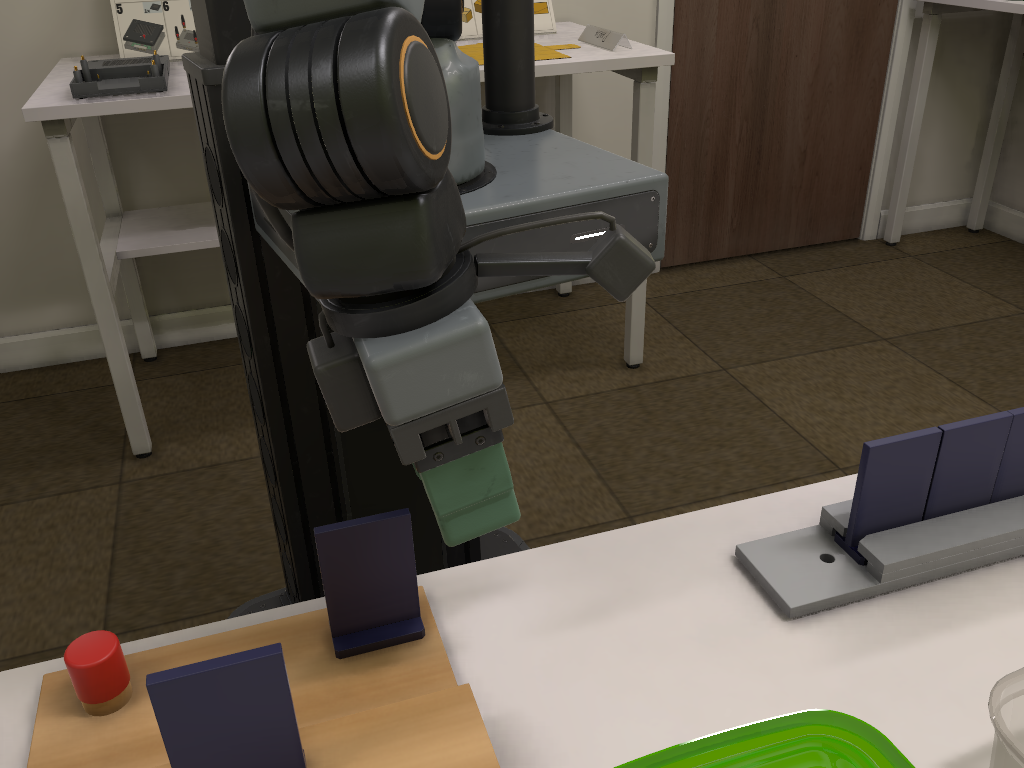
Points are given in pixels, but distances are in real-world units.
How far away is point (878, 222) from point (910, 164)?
24.2 cm

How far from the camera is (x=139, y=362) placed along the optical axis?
250.5cm

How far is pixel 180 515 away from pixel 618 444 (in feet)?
3.169

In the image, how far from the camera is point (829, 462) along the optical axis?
1976 millimetres

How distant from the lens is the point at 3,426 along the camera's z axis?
221.6cm

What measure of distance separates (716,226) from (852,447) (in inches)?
46.39

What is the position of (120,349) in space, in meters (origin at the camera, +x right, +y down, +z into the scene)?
(-0.845, -0.074, 1.937)

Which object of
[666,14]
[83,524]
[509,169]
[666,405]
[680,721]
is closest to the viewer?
[680,721]

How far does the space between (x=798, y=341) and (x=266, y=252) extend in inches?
74.54

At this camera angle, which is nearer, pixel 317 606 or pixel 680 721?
pixel 680 721

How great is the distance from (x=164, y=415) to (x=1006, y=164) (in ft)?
9.456

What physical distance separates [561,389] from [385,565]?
6.006ft

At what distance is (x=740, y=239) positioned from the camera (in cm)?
304.5

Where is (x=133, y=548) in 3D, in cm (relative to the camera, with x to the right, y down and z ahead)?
(-75.1, 32.6, 178.0)

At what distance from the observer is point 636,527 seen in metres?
0.591

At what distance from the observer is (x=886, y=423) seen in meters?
2.111

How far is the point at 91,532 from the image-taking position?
1830mm

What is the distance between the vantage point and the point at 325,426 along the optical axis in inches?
41.58

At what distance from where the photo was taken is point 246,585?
1.675m

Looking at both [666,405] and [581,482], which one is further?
[666,405]

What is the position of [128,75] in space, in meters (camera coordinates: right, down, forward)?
(-0.790, -0.636, 1.849)

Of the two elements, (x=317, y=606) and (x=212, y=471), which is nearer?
(x=317, y=606)

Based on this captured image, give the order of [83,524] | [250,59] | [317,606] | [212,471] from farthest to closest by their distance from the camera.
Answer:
1. [212,471]
2. [83,524]
3. [317,606]
4. [250,59]
